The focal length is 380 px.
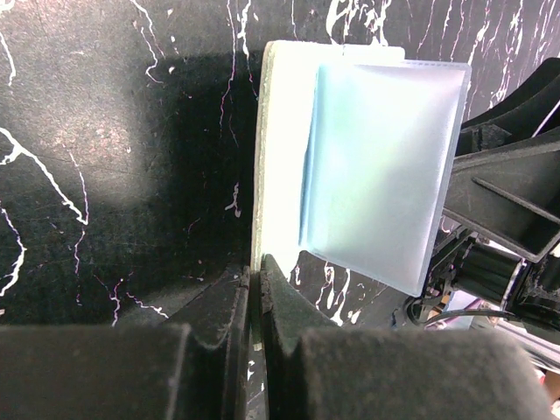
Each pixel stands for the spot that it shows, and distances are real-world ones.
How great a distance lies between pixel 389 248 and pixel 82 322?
119mm

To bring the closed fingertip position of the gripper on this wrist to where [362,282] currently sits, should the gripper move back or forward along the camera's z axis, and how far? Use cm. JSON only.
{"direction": "forward", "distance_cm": 14.2}

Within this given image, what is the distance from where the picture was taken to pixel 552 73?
0.226 metres

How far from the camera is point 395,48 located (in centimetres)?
19.5

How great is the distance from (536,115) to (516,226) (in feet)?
0.229

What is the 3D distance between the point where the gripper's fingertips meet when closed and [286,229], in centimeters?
1.8

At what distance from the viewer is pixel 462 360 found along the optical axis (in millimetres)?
32

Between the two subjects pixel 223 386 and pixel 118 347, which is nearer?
pixel 118 347

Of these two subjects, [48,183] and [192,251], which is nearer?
[48,183]

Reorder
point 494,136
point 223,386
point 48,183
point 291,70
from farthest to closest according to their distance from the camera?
point 494,136, point 291,70, point 48,183, point 223,386

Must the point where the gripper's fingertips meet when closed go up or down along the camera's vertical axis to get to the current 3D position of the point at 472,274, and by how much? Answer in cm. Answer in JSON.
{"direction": "down", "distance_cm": 5.4}

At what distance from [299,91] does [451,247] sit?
0.355m

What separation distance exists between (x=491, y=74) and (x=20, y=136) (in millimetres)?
391

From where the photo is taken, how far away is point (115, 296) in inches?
5.16

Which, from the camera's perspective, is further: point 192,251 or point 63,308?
point 192,251

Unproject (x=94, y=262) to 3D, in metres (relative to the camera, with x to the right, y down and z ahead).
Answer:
(-0.061, 0.017, 0.121)

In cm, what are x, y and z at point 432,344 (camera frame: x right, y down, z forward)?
(1.3, 1.2, 3.3)

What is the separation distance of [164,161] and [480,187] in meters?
0.165

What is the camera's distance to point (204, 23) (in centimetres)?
12.4

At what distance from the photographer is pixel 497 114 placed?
232mm

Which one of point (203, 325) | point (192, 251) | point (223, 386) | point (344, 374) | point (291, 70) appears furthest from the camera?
point (192, 251)

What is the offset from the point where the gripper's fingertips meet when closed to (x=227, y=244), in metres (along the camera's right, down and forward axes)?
(-0.013, -0.004, 0.017)

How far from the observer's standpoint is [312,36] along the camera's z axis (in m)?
0.165

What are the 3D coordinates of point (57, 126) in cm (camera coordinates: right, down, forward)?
(-6.1, -2.3, 10.1)

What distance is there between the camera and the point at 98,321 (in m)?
0.129

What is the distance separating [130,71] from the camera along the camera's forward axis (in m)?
0.111
